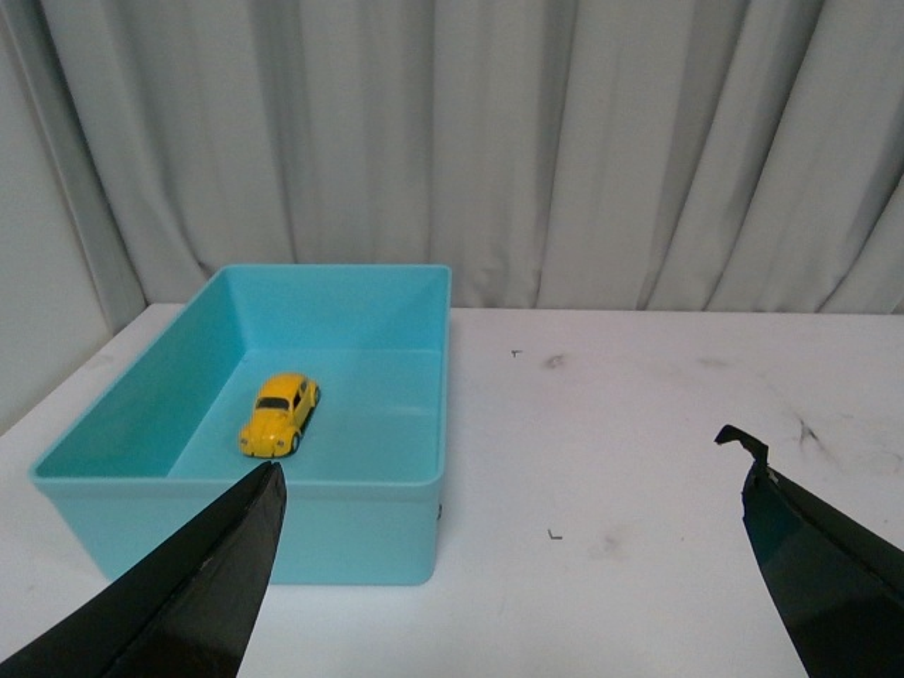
Input: Project the fingertip-to-toy @ (287, 399) vector onto the approach axis: how long is it? In centimeters, please. Digits only.
Output: 30.7
Input: Must the end effector translate rightward to align with the toy @ (287, 399)? Return a boolean.
Output: false
Input: Is the fingertip distance to the teal bin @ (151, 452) shorter than 80 cm? Return a boolean.
Output: true
